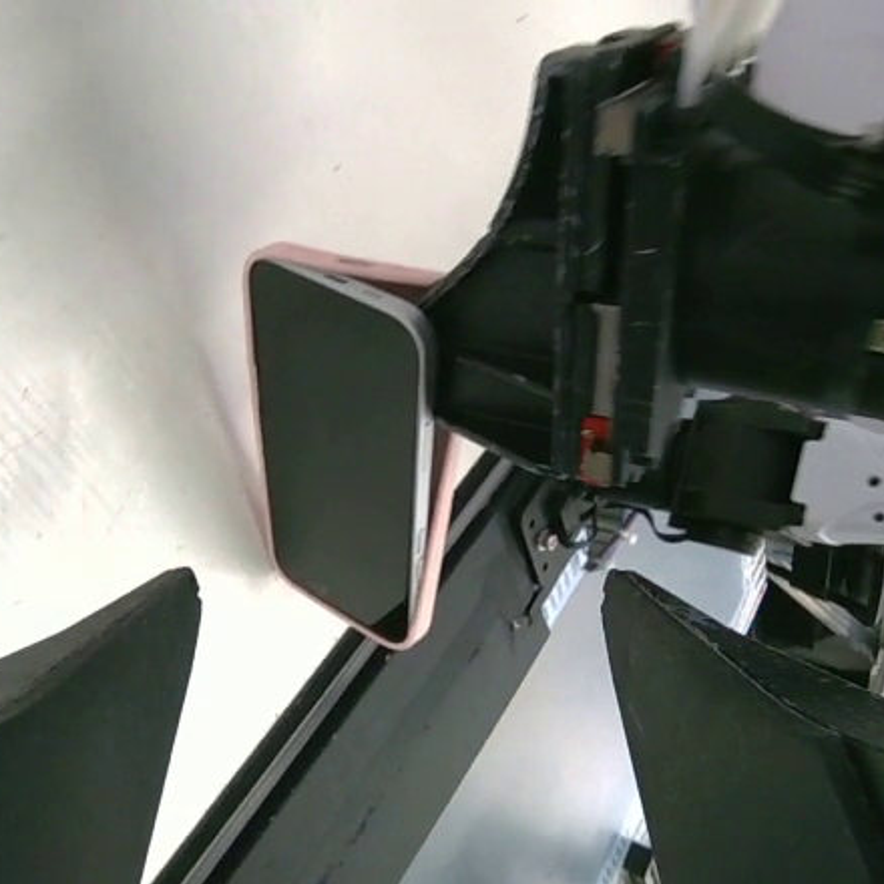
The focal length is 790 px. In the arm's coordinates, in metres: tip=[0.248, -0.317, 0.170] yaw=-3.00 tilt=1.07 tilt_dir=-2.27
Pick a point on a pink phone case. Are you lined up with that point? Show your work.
Pink phone case: at (406, 282)
Going straight down, the gripper lands at: (4, 474)
Error right in the image ≈ 0.076 m
Error up in the image ≈ 0.055 m
Image right, in the arm's axes = (cos(yaw), sin(yaw)) = (cos(-3.00), sin(-3.00)) = (-0.990, -0.141)
Image up, in the arm's axes = (-sin(yaw), cos(yaw)) = (0.141, -0.990)
Move = error right × image right + error up × image up = 0.076 × (-0.990, -0.141) + 0.055 × (0.141, -0.990) = (-0.067, -0.065) m
Target = tip + move = (0.248, -0.317) + (-0.067, -0.065) = (0.181, -0.382) m
Distance to move = √((-0.067)² + (-0.065)²) = 0.093 m
Lined up (within 0.02 m)? 0.093 ≥ 0.02, so no
